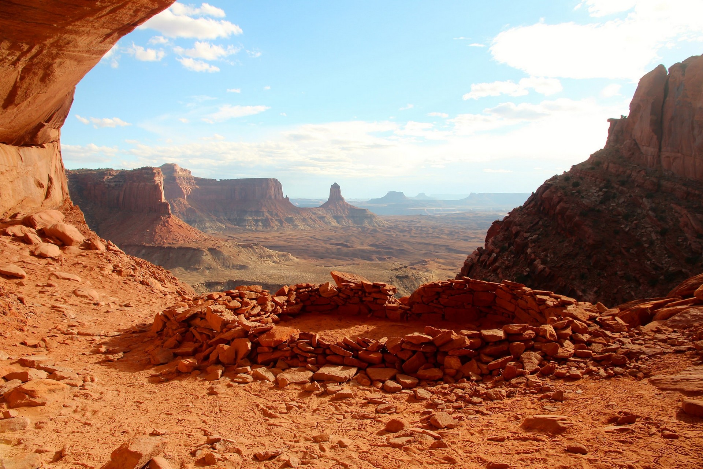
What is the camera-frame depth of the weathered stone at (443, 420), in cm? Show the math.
Opposite edges: (429, 420), (454, 420)
True size across the line of sight ≈ 36.7 cm
Apparent size = 454 − 429 = 25 px
Focal length ≈ 370 px
Distance from the camera = focal length × true size / apparent size = 370 × 36.7 / 25 = 543.2 cm
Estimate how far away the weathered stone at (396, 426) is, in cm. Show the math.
Opposite edges: (385, 425), (408, 425)
True size across the line of sight ≈ 34.6 cm
Apparent size = 408 − 385 = 23 px
Distance from the camera = focal length × true size / apparent size = 370 × 34.6 / 23 = 556.6 cm
